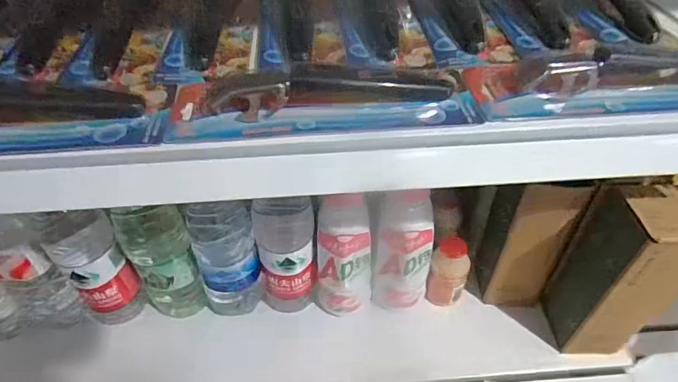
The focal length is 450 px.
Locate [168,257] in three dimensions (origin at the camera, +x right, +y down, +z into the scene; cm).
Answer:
(-17.9, 7.0, 47.1)

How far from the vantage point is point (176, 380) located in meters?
0.556

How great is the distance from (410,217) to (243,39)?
0.226m

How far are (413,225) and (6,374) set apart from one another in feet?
1.577

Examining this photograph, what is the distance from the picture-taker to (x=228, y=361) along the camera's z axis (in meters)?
0.574

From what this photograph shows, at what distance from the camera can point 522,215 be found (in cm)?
44.3

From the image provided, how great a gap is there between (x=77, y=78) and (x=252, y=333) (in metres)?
0.372

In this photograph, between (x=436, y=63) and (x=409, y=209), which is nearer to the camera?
(x=436, y=63)

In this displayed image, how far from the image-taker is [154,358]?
548mm

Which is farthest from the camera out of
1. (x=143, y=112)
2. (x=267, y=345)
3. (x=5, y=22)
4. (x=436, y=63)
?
(x=267, y=345)

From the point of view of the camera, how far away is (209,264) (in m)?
0.463

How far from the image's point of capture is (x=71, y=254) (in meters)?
0.438

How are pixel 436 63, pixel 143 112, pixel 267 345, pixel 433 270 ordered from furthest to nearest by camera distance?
pixel 267 345
pixel 433 270
pixel 436 63
pixel 143 112

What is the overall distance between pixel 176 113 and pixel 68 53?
0.134 metres

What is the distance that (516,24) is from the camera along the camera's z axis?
0.405 m

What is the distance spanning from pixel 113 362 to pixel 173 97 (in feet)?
1.222

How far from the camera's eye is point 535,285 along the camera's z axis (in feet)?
1.644

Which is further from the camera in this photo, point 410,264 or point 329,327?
point 329,327

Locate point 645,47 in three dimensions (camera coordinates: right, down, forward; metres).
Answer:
(0.253, -0.118, 0.372)

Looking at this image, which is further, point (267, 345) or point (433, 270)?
point (267, 345)

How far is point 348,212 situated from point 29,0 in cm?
36.4

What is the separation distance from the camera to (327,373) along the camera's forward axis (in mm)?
586

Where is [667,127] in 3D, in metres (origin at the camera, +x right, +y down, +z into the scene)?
(0.241, -0.046, 0.331)
